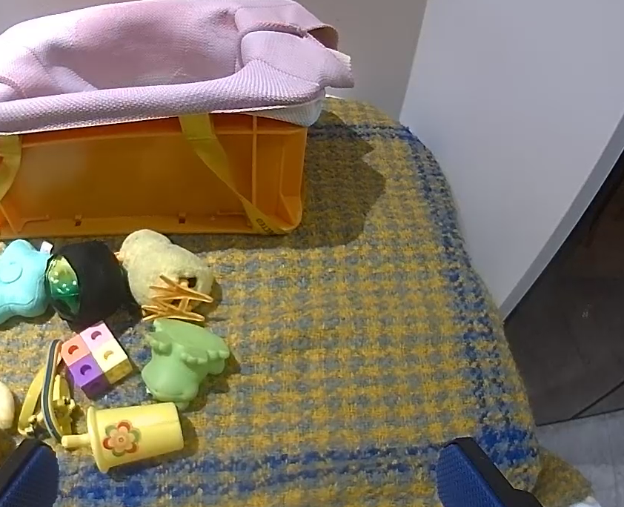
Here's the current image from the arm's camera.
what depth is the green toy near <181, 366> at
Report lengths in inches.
10.8 in
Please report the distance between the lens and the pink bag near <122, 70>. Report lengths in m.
0.401 m
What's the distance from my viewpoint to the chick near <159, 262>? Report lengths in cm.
30.3 cm
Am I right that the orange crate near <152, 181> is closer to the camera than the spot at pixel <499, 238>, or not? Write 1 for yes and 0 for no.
1
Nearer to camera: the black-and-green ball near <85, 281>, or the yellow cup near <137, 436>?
the yellow cup
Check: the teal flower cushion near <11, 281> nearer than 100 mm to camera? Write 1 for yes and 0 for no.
0
